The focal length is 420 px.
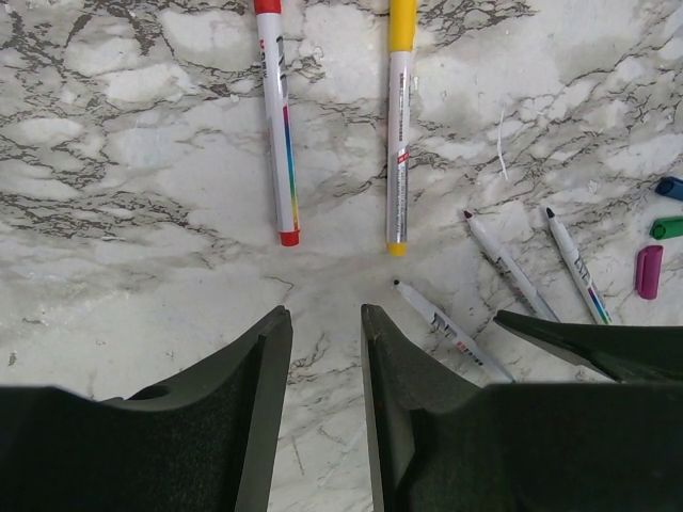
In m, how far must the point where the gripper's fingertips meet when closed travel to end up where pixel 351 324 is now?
0.090

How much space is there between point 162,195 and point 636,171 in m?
0.296

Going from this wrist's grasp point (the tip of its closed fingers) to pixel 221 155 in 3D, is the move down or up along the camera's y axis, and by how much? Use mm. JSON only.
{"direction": "up", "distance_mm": 66}

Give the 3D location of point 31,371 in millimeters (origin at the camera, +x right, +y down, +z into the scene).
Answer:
(-141, 49, 186)

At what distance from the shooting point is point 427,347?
0.262 metres

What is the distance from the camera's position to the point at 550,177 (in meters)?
0.256

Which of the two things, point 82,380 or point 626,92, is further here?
point 626,92

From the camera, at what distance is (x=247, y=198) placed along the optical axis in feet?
0.644

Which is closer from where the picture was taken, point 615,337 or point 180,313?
point 615,337

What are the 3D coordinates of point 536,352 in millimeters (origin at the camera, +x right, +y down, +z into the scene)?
(137, 65, 299)

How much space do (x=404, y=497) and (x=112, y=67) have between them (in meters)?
0.180

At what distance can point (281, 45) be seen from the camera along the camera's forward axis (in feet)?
0.571

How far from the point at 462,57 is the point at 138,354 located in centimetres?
21.9

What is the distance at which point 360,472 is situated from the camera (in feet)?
0.898

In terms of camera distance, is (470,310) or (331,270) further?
(470,310)

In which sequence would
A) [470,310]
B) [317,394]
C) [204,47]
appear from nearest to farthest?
[204,47]
[317,394]
[470,310]

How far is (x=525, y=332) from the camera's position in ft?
0.706

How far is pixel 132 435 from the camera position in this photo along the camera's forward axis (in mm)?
45

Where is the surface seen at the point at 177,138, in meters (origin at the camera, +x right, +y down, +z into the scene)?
(-0.072, -0.053, 0.178)

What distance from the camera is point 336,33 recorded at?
0.617ft

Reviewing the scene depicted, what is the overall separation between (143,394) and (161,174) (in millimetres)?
131

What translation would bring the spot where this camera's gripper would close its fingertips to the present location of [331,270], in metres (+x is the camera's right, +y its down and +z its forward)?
(0.000, -0.014, 0.074)

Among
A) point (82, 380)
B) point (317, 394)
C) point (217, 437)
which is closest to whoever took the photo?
point (217, 437)

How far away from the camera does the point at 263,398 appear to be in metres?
0.098

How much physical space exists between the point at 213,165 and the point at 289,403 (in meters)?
0.137

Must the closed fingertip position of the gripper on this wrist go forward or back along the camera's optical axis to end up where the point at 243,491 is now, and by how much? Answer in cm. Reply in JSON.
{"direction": "back", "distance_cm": 6.9}

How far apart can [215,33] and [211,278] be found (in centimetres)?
10.7
